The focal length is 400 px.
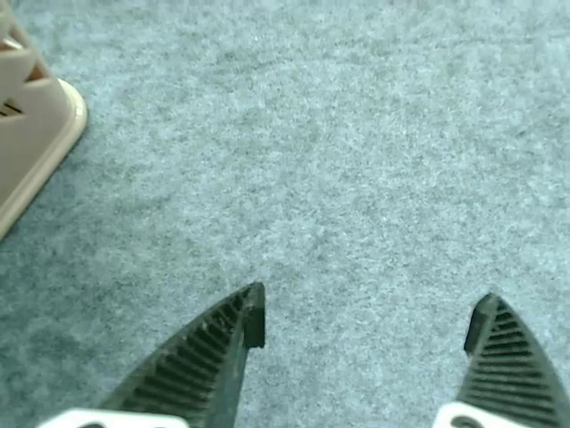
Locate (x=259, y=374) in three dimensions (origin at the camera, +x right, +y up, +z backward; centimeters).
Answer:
(-1.4, -6.0, -15.2)

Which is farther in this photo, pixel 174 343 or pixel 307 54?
pixel 307 54

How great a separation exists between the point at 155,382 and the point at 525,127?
196mm

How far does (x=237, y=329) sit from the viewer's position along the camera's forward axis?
0.11m

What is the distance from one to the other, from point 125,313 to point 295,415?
0.245ft

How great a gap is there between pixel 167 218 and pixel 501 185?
0.492ft

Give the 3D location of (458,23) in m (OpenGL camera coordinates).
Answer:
(0.085, 0.100, -0.212)

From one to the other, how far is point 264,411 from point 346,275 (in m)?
0.06

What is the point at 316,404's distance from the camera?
151 mm

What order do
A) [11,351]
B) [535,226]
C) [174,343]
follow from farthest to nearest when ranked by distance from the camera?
[535,226] → [11,351] → [174,343]

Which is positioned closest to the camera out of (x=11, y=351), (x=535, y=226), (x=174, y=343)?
(x=174, y=343)

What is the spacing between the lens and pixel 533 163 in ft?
0.63

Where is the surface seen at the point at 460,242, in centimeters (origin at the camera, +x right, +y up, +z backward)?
(7.1, -1.2, -17.5)

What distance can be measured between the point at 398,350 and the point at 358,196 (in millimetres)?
66

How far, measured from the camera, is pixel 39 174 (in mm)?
161

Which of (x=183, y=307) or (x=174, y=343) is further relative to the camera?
(x=183, y=307)

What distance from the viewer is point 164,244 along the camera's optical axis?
0.535 ft

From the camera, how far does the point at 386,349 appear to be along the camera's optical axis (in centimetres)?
15.9

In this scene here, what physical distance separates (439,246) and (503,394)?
104mm

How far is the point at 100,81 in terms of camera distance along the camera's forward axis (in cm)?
18.2

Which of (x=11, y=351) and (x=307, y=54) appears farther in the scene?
(x=307, y=54)

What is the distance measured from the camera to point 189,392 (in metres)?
0.09

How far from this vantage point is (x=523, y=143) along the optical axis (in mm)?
194
